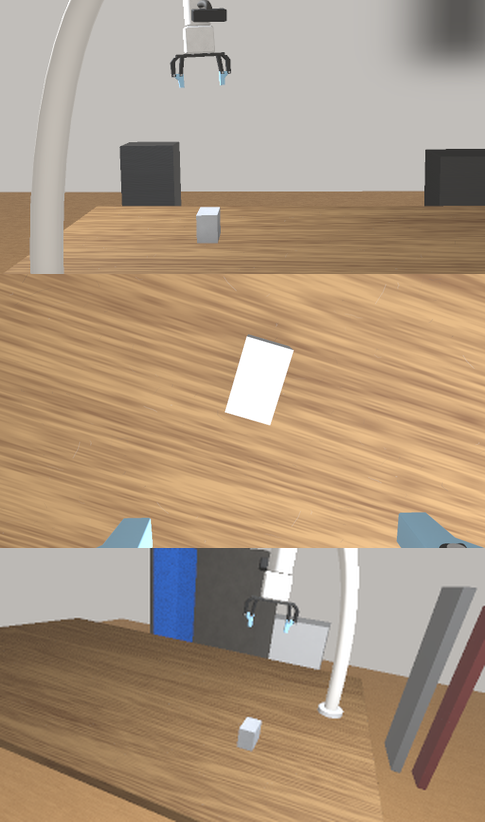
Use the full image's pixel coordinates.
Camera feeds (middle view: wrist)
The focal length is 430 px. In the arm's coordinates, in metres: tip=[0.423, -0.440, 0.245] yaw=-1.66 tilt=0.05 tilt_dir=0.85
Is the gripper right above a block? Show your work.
Block: at (259, 380)
Where the gripper would land: (264, 391)
Offset right in the image ~ -0.004 m
Offset up in the image ~ 0.011 m
Image right, in the arm's axes = (cos(yaw), sin(yaw)) = (cos(-1.66), sin(-1.66)) = (-0.089, -0.996)
Image up, in the arm's axes = (-sin(yaw), cos(yaw)) = (0.996, -0.089)
Move = offset right * image right + offset up * image up = -0.004 * (-0.089, -0.996) + 0.011 * (0.996, -0.089) = (0.011, 0.003) m
Goal = tip + move = (0.423, -0.440) + (0.011, 0.003) = (0.434, -0.437) m
Distance to move = sqrt(0.011**2 + 0.003**2) = 0.011 m
Lined up (within 0.02 m)? 0.011 < 0.02, so yes
